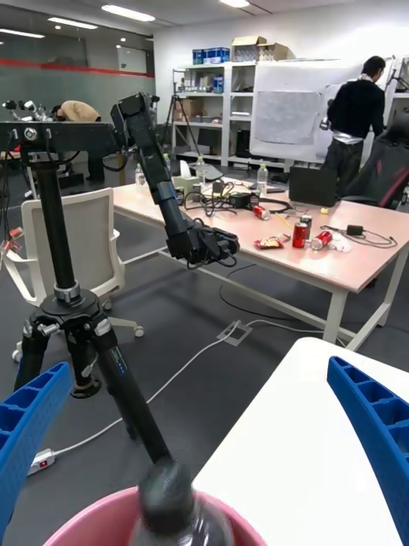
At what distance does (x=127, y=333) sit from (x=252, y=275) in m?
1.18

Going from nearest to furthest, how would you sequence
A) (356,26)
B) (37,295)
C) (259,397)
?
(259,397) → (37,295) → (356,26)

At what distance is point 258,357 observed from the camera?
1851 millimetres

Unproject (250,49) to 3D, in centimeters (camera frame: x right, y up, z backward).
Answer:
(86.4, 413.0, -606.6)

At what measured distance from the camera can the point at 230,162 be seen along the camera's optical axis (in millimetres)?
7175

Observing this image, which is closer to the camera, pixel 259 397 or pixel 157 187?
pixel 157 187

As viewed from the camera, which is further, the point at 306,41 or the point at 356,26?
the point at 306,41

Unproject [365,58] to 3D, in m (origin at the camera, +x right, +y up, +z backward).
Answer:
(2.577, 3.419, -5.233)

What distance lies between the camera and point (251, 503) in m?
0.43

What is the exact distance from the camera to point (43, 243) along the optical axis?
1.51 metres

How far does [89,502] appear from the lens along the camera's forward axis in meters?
1.17

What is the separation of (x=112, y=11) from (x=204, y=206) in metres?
6.21

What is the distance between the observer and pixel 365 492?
1.460 feet

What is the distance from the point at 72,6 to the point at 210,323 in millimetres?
6674

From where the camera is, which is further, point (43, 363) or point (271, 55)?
point (271, 55)

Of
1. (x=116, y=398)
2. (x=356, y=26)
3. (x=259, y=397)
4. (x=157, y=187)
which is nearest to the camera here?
(x=157, y=187)

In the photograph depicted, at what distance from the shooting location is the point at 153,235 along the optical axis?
3568 mm

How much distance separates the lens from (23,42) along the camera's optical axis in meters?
6.00

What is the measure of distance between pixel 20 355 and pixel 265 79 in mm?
5637

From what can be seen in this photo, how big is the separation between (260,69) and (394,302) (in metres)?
4.81

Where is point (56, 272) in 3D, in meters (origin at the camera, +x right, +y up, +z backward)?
(-0.256, 0.004, -0.583)

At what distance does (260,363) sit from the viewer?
5.907 feet

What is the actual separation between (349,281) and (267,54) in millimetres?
6162
